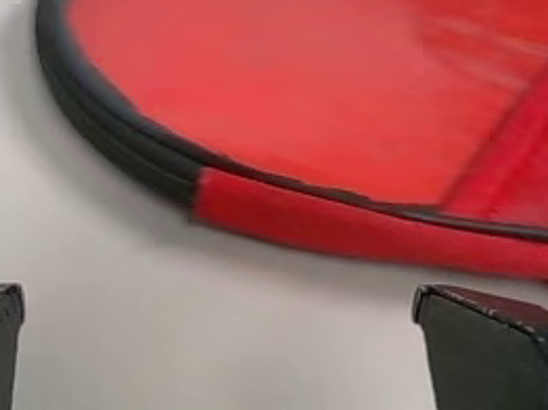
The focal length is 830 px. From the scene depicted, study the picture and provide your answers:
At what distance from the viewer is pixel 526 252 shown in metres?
0.190

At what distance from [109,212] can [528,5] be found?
0.144 m

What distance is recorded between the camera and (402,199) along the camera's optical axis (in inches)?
7.88

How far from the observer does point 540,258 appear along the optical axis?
19.0cm

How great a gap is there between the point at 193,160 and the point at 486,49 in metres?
0.100

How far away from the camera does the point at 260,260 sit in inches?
8.16

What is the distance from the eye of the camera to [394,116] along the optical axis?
0.226 m

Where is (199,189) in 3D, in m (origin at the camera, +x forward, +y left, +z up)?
(0.194, 0.018, 0.004)

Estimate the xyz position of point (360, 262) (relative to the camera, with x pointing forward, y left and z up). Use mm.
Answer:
(212, -21, -15)

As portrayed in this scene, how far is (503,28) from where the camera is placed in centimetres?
25.6

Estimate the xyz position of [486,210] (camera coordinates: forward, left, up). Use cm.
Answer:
(19.6, -4.7, -0.1)

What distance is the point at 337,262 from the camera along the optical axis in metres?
0.211

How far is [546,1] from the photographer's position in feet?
0.872

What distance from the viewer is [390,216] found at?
0.620 ft
